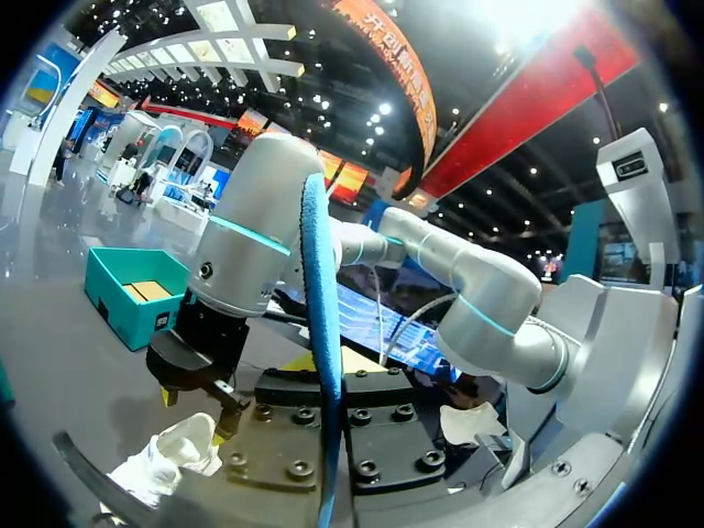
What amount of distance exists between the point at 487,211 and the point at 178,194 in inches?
326.76

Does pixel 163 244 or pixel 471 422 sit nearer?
pixel 471 422

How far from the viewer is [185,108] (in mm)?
5276

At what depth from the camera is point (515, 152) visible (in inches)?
143.25

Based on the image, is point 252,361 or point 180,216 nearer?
point 252,361

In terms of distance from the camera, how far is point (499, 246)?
6.461 metres

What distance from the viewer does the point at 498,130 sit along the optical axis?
3.037m

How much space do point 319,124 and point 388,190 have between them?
292.7 centimetres

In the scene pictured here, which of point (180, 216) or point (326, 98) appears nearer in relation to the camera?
point (180, 216)

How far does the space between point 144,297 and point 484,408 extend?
235.6cm

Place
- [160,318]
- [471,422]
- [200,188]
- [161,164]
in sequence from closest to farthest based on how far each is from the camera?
[160,318] → [471,422] → [161,164] → [200,188]

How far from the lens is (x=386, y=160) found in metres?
6.294

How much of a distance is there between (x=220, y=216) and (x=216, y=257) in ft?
0.133

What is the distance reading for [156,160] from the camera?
11.426 ft

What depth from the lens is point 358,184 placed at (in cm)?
678.0

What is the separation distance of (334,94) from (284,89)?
1595 mm

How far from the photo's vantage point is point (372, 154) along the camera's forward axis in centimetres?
635.6

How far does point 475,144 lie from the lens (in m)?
3.797

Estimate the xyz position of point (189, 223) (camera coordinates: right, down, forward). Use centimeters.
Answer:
(-319.9, -81.7, 402.2)

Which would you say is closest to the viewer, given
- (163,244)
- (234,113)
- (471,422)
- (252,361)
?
(252,361)

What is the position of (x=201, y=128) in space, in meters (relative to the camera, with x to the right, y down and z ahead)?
(-3.293, -3.128, 3.977)

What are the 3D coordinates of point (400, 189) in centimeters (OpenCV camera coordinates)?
(167.8, -217.4, 652.1)

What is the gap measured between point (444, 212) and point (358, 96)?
464.5cm
